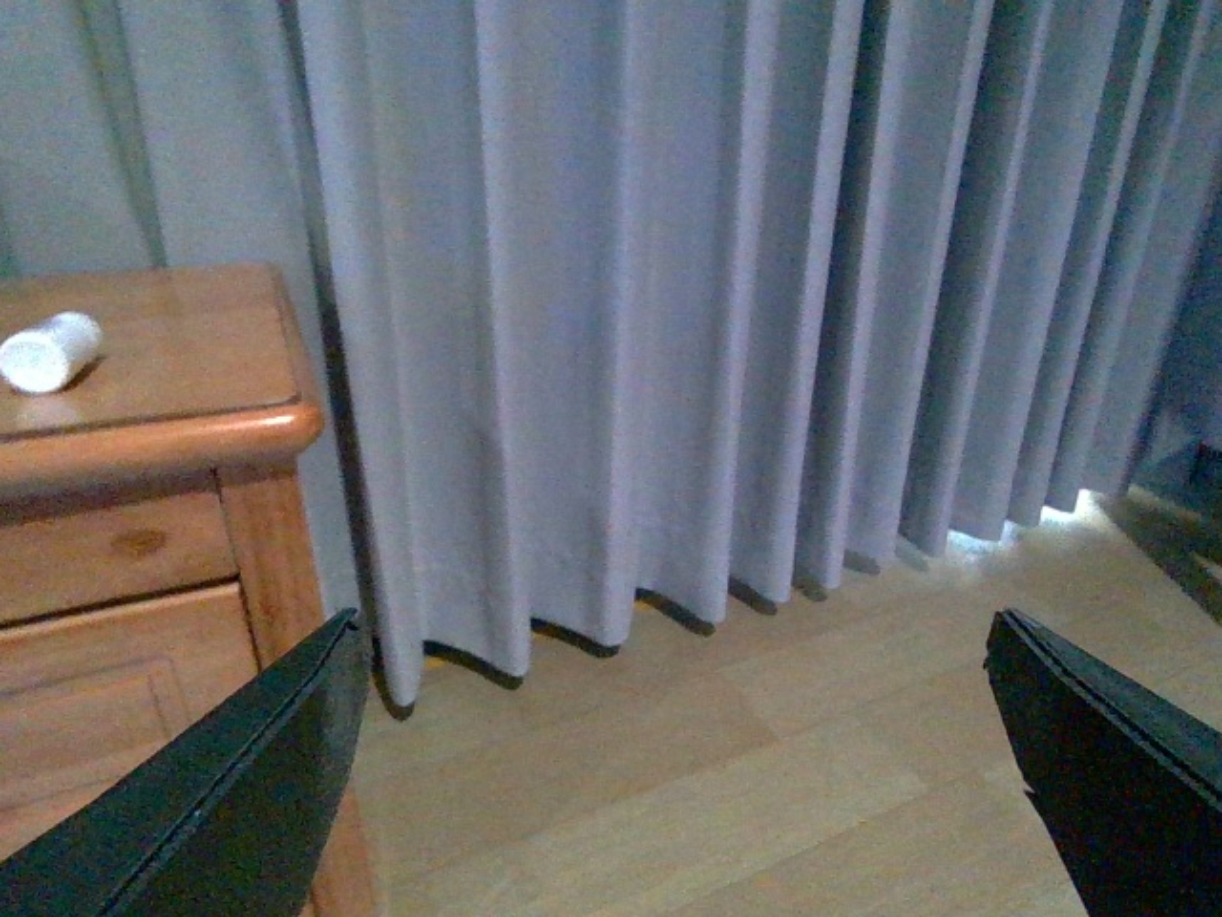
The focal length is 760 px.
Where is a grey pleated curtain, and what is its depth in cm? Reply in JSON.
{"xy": [667, 308], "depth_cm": 86.5}
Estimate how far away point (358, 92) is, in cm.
64.8
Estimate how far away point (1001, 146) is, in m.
0.93
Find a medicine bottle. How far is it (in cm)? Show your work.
Pixel: (52, 350)
Edge pixels: (38, 325), (66, 385)
Size in pixels = √((66 - 38)² + (385 - 325)²) = 66 px
Physical size ≈ 3.1 cm
Depth = focal length × physical size / size in pixels = 760 × 3.1 / 66 = 35.7 cm
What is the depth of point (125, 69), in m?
0.62
